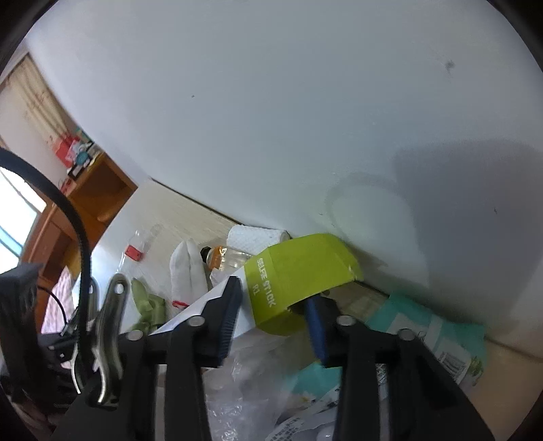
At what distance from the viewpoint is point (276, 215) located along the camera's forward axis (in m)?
0.17

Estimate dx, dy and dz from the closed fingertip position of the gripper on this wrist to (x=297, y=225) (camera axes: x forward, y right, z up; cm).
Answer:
(2.7, 1.8, 3.8)

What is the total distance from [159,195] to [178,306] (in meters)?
0.27

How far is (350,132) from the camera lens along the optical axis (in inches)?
2.41

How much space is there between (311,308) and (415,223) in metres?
0.06

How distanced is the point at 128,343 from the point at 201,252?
17.8 cm

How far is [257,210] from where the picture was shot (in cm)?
18.1

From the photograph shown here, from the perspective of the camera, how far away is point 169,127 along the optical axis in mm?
140

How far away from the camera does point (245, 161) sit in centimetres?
12.2

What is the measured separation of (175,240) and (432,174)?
1.012 feet

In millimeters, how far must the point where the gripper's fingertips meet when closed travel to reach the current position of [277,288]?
25

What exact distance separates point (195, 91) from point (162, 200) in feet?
1.07

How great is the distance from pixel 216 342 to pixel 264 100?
94mm

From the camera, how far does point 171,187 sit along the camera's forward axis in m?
0.35

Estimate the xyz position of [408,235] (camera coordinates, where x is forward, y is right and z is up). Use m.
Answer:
(0.084, 0.065, -0.004)

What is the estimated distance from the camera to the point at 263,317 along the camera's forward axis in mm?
100

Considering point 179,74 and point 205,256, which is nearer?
point 179,74

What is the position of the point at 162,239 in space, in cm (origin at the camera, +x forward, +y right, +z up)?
(29.8, -17.6, -1.9)

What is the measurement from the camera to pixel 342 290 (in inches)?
7.09

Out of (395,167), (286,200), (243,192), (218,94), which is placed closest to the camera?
(395,167)

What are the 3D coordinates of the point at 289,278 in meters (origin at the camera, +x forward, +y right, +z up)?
(0.106, 0.009, -0.027)

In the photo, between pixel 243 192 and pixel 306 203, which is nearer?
pixel 306 203

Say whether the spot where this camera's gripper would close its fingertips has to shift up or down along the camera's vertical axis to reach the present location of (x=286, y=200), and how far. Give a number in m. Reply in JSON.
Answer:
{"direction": "up", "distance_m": 0.054}

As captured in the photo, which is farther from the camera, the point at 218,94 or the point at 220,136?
the point at 220,136

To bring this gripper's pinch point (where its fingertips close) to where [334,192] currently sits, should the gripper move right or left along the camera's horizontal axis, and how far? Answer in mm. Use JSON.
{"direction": "right", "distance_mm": 28}

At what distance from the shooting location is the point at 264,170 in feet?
0.39

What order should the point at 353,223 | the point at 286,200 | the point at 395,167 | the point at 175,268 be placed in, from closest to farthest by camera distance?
the point at 395,167 < the point at 353,223 < the point at 286,200 < the point at 175,268
